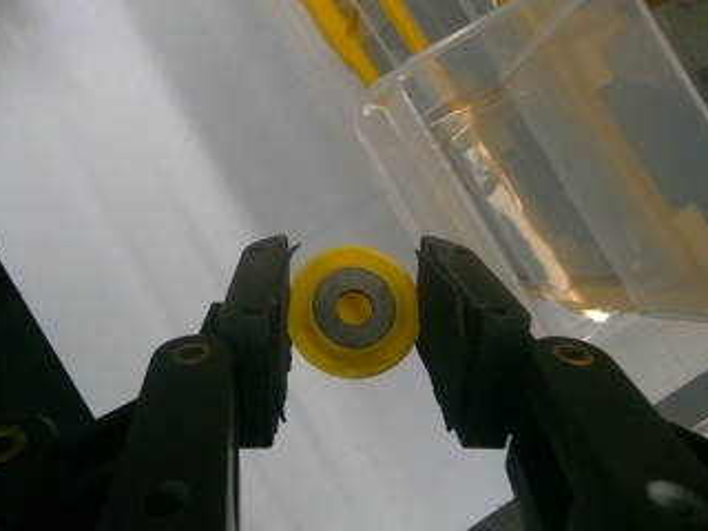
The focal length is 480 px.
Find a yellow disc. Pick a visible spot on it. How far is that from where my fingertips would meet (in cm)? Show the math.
Where the fingertips would meet: at (353, 293), depth ≈ 11.2 cm
Yellow disc: at (352, 326), depth ≈ 8.5 cm
Ahead = object depth - fingertip depth = 8.5 - 11.2 = -2.7 cm
Right of the fingertips ≈ -0.2 cm
Down from the fingertips ≈ 0.4 cm
Distance = √(ahead² + right² + down²) = √((-2.7)² + (-0.2)² + 0.4²) = 2.7 cm
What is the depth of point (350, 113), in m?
0.417
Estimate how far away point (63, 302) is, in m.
0.398
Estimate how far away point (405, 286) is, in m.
0.089
